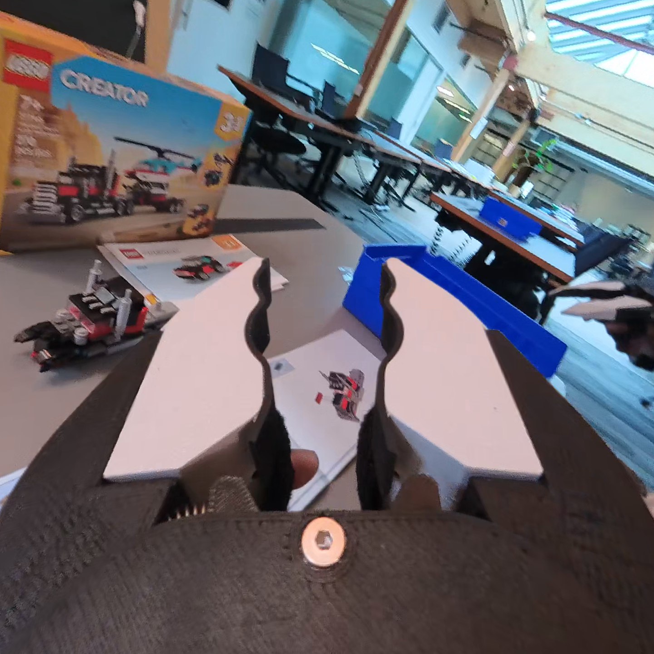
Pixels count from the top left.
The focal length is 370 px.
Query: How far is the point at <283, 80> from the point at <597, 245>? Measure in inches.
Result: 104.1in.
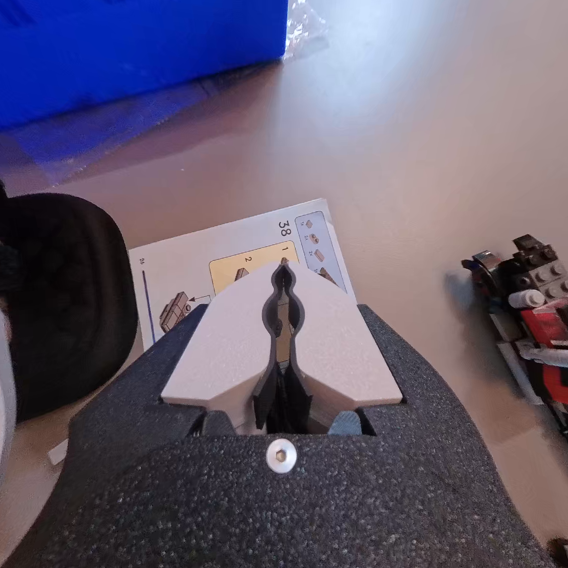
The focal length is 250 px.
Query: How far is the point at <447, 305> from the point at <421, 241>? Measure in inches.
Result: 1.6in.
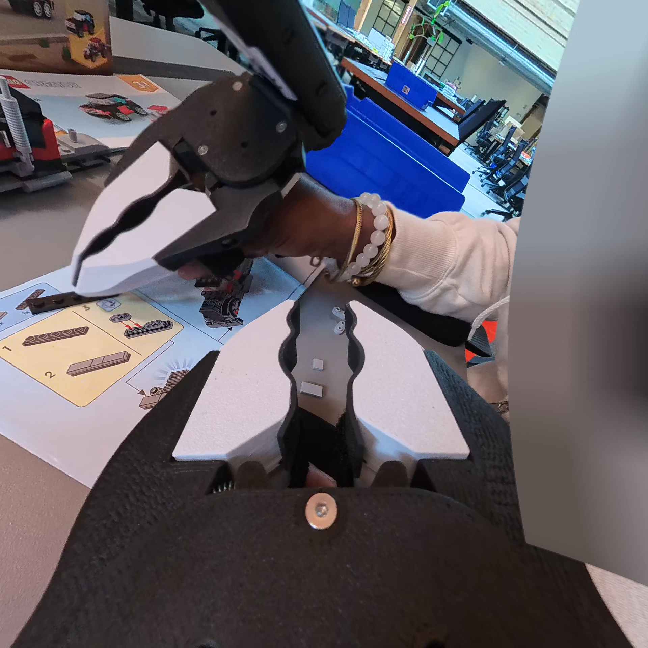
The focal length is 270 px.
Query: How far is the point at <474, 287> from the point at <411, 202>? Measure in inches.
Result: 7.5in.
